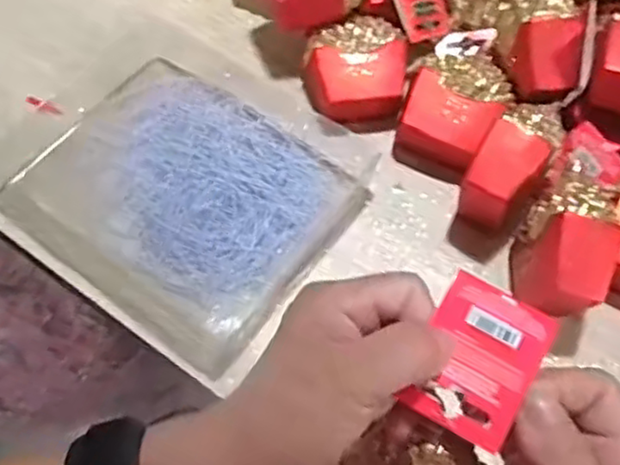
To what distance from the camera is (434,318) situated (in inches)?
11.34

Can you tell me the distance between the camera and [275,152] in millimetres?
488

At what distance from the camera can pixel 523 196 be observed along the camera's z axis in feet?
1.417

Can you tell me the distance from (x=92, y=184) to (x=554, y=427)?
34.6 cm

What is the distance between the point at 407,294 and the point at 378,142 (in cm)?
25.3

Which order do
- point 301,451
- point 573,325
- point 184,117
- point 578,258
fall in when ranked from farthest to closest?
point 184,117 > point 573,325 > point 578,258 > point 301,451

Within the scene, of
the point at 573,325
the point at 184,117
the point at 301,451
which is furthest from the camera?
the point at 184,117

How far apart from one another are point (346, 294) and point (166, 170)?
0.782 feet

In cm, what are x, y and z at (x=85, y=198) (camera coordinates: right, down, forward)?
(-15.9, -2.4, 48.1)

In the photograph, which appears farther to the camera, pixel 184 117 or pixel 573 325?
pixel 184 117

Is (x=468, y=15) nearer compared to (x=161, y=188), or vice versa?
(x=161, y=188)

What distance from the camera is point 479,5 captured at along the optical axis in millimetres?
534

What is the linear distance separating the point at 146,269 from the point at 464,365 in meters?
0.245

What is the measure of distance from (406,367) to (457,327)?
0.036 meters

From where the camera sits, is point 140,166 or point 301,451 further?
point 140,166

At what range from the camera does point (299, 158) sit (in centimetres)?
49.1

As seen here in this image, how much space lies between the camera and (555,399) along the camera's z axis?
275 mm

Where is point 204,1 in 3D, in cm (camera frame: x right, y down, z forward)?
(-9.0, -19.7, 58.4)

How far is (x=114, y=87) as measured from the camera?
0.531 metres

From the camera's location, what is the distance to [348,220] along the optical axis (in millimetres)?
480

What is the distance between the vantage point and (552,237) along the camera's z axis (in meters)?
0.407

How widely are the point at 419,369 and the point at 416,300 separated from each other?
3.3 centimetres

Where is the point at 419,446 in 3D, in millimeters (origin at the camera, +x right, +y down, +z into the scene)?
(49, 95, 310)
